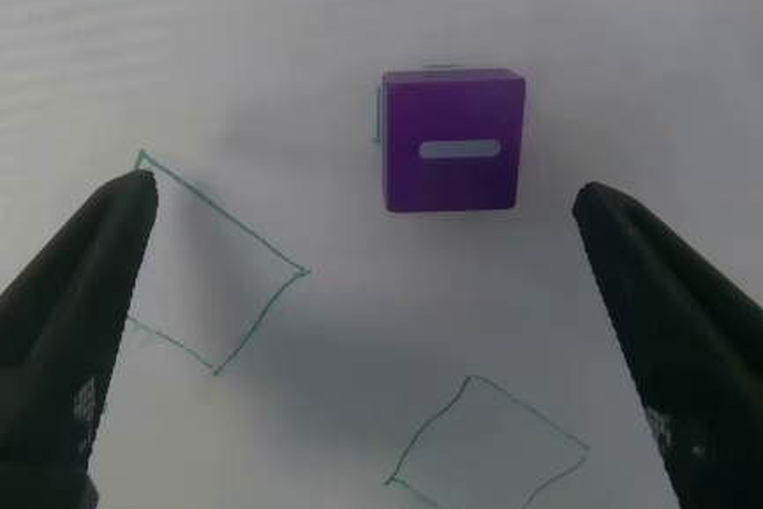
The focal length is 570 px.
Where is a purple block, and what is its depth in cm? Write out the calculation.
Location: (451, 108)
Edges: (383, 140), (520, 140)
Apparent span = 520 - 383 = 137 px
Physical span ~ 3.0 cm
Depth = focal length * physical span / apparent span = 570 * 3.0 / 137 = 12.5 cm
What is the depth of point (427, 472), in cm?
18.2
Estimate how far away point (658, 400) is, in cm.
9.6
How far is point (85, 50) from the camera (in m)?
0.134
